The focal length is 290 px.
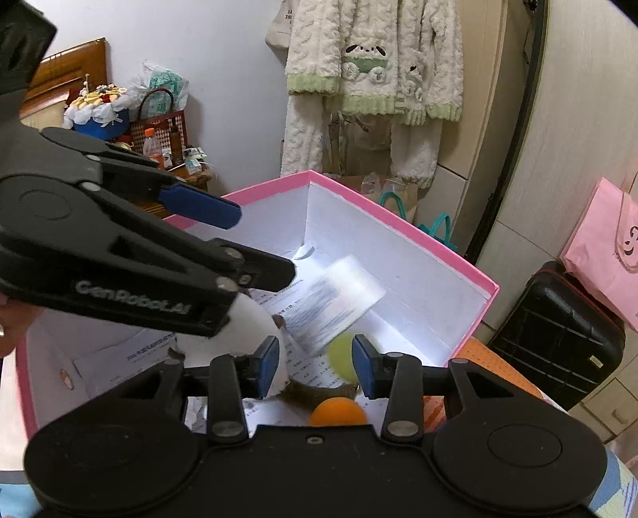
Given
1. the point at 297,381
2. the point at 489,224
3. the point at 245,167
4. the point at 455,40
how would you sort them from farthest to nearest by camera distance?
the point at 245,167
the point at 489,224
the point at 455,40
the point at 297,381

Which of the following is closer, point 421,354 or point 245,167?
point 421,354

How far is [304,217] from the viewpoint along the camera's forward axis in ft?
1.025

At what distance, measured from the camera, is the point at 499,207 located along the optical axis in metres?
0.776

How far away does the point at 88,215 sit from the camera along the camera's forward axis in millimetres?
71

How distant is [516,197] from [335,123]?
0.844m

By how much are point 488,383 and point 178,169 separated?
1007mm

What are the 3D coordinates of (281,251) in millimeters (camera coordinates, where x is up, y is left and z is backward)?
(28, 34, -318)

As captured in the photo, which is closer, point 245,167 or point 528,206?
point 528,206

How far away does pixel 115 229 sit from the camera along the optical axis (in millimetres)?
75

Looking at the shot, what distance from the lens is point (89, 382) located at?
0.195 metres

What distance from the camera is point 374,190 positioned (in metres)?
0.939

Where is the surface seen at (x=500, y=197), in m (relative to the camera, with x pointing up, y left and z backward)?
(0.241, -0.567, -0.753)

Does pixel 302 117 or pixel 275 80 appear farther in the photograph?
pixel 275 80

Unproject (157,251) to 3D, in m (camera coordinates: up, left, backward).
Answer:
(0.008, 0.047, -0.081)

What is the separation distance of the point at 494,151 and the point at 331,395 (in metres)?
1.047

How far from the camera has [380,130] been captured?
1062 mm

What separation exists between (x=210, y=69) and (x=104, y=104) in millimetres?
481

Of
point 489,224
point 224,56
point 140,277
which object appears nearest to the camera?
point 140,277

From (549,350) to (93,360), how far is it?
88.5 centimetres

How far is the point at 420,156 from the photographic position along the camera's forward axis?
946 mm

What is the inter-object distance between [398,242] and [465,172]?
0.894 metres

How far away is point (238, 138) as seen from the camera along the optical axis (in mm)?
1196
